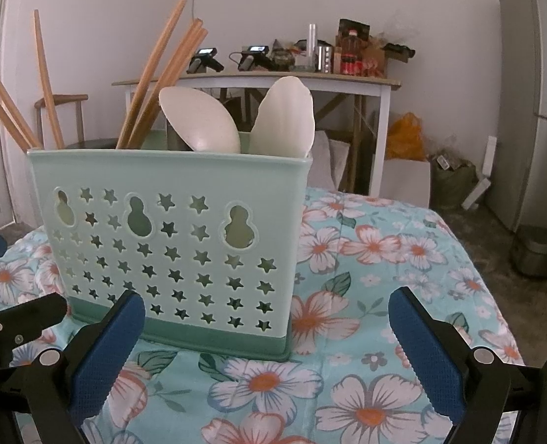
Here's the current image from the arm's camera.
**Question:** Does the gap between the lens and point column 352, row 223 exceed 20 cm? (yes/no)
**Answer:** yes

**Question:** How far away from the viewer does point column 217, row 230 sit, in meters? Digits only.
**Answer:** 0.156

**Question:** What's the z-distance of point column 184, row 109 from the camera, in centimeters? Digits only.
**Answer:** 13.7

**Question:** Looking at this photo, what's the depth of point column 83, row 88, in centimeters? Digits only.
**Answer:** 143.7

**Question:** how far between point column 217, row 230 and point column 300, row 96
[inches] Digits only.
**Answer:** 3.1

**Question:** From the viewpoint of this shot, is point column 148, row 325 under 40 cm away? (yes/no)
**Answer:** yes

